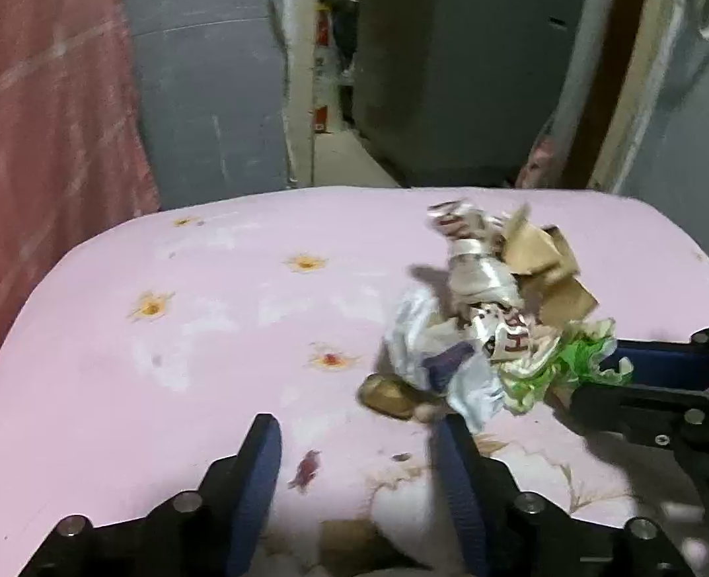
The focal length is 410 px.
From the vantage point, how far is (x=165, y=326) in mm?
140

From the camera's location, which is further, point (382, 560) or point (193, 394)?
point (193, 394)

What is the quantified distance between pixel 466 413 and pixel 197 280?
116 mm

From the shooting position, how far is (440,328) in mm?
122

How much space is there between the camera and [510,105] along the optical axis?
102.1cm

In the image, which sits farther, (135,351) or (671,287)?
(671,287)

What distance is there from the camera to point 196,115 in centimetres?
50.6

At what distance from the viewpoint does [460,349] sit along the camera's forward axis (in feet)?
0.372

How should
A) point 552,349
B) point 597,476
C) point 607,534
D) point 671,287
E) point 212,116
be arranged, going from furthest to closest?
point 212,116, point 671,287, point 552,349, point 597,476, point 607,534

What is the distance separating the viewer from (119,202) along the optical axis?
0.355 metres

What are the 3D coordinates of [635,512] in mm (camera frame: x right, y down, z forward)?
(96, 73, 97)

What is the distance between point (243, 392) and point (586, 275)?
18.0 centimetres

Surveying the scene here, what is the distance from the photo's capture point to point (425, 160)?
110.2 centimetres

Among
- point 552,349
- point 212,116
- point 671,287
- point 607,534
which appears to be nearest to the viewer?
point 607,534

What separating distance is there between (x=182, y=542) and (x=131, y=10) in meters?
0.568

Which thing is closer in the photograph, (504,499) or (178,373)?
(504,499)

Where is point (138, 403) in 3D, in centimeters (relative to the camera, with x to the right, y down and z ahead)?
(-7.3, 3.7, 11.8)

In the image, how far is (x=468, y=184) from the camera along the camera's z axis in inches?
47.43

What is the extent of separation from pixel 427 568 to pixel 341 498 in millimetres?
33

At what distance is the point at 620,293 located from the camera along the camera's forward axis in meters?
0.185

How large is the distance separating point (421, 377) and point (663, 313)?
160 millimetres

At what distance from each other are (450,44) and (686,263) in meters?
0.867

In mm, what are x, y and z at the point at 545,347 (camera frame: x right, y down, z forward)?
(71, 21, 137)
